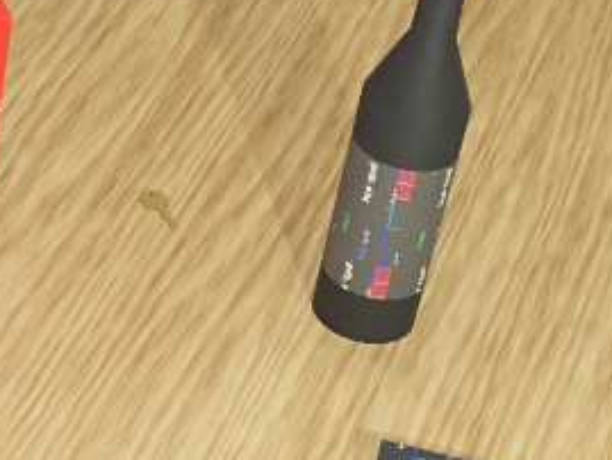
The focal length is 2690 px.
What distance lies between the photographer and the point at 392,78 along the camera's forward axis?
182.3cm

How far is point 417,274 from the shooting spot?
1.904 m

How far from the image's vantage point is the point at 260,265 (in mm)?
1980

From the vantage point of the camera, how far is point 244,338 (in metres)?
1.904
